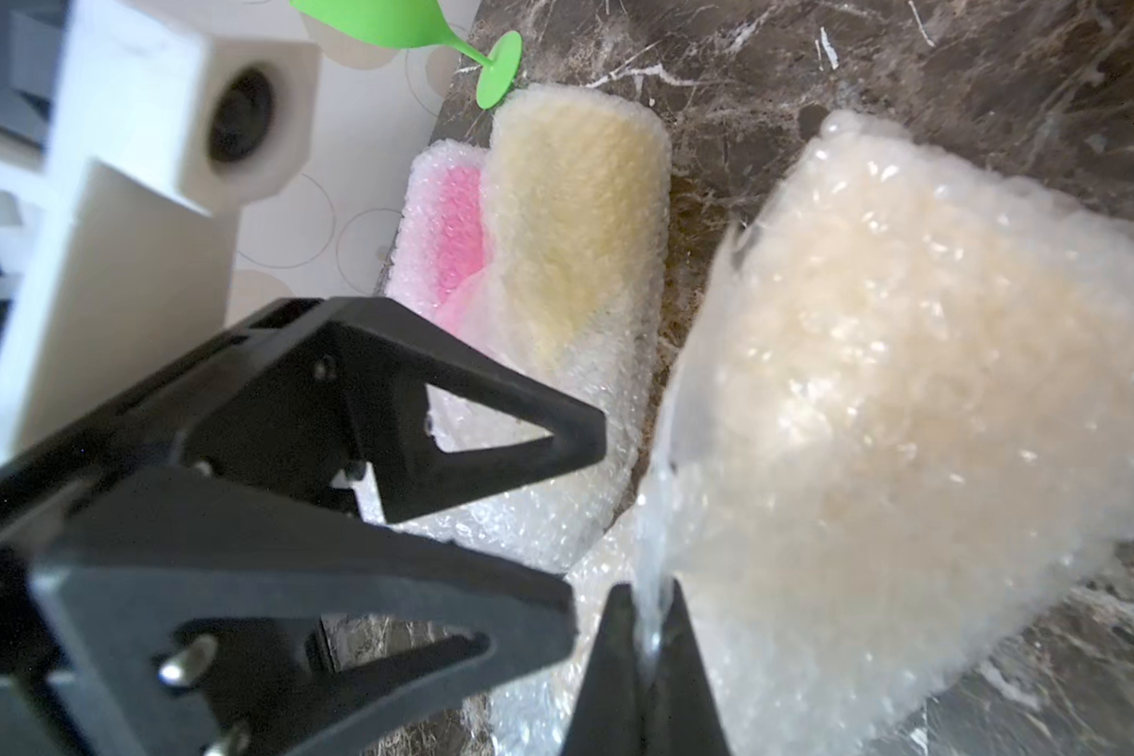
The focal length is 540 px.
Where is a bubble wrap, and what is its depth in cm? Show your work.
Position in the image: (575, 179)
Endpoints: (464, 307), (656, 349)
Span in the image = √((656 − 464)² + (349 − 307)²) = 197 px
Actual span ≈ 9.7 cm
Depth = focal length × actual span ÷ span in the image = 540 × 9.7 ÷ 197 = 26.6 cm
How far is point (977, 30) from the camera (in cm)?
21.3
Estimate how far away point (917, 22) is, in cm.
23.1
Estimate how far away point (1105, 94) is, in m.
0.179
